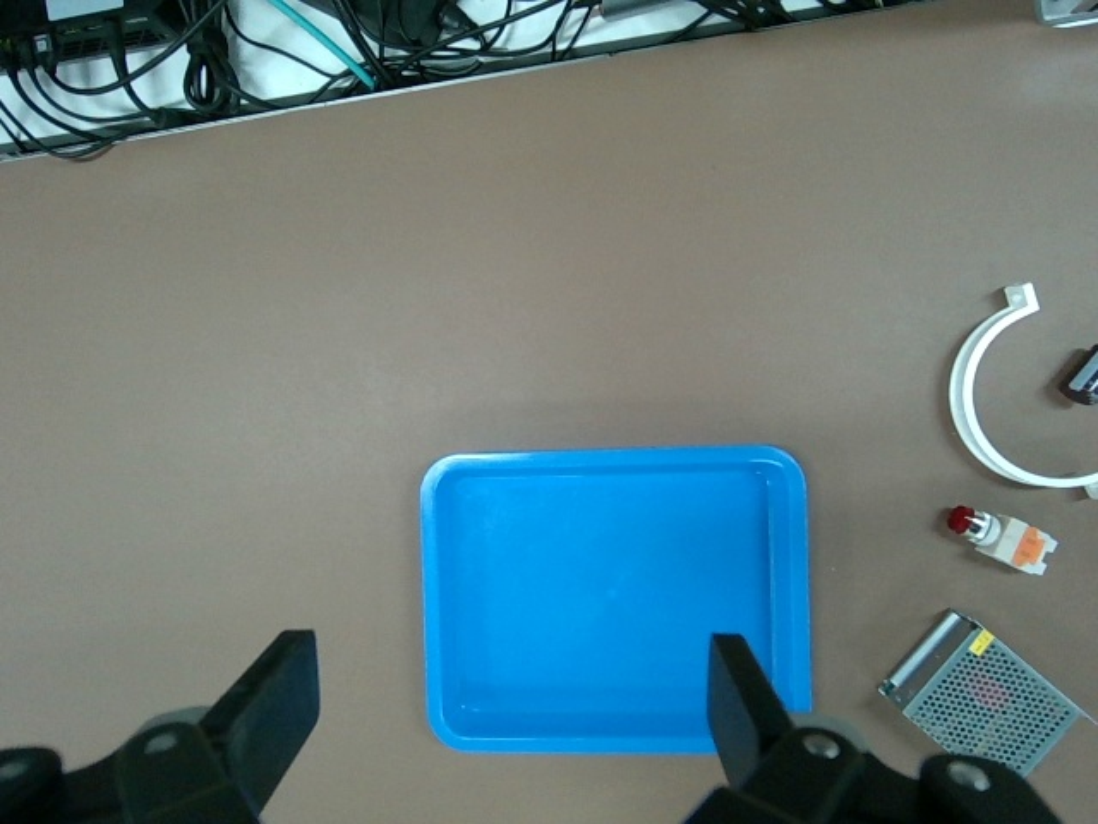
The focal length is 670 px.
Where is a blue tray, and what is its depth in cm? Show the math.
Location: (585, 574)
Opposite edges: (424, 607), (806, 597)
Size in the image = √((806 - 424)² + (607 - 597)²) = 382 px
True size ≈ 33.0 cm
Distance = focal length · true size / size in the image = 670 · 33.0 / 382 = 57.9 cm
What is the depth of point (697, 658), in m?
0.596
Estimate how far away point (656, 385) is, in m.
0.604
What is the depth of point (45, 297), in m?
0.637
